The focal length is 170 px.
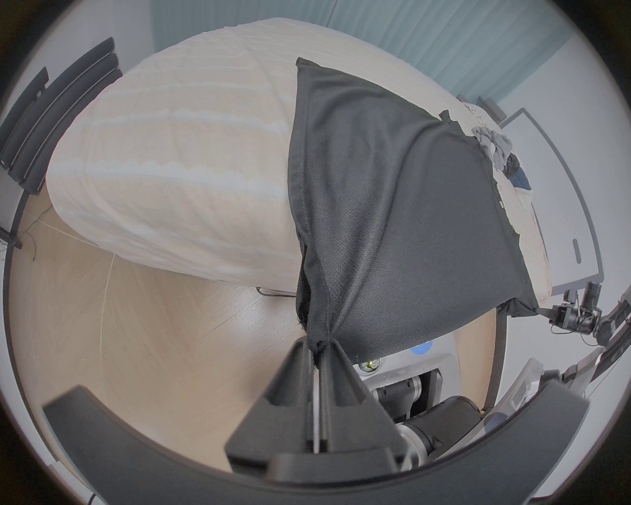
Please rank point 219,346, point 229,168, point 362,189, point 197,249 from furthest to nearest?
point 219,346, point 197,249, point 362,189, point 229,168

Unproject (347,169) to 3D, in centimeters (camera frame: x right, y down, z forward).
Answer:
(3.3, -8.2, 15.7)

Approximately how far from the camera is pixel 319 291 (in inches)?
4.16

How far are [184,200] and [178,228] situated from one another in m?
0.038

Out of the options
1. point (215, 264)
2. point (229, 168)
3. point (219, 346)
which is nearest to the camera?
point (229, 168)

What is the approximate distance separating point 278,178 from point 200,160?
2.90 inches

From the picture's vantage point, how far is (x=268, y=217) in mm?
147

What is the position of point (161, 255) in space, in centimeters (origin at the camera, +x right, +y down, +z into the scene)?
(-22.8, 0.4, 20.1)

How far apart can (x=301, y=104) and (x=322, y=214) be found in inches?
6.24

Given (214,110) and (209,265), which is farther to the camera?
(209,265)

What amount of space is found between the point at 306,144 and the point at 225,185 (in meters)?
0.090

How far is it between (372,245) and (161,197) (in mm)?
200

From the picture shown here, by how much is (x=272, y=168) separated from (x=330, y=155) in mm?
60

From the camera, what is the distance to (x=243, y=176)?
13.3 cm

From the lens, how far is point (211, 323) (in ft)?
1.442

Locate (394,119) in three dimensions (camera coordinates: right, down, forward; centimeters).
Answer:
(11.5, -19.2, 19.3)

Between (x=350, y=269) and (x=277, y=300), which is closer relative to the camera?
(x=350, y=269)

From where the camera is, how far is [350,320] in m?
0.129

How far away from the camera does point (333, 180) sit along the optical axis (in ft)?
0.497

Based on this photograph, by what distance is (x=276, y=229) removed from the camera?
0.156m

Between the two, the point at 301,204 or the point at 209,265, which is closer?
the point at 301,204

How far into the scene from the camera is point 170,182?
0.382 ft

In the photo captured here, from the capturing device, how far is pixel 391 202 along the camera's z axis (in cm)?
16.0
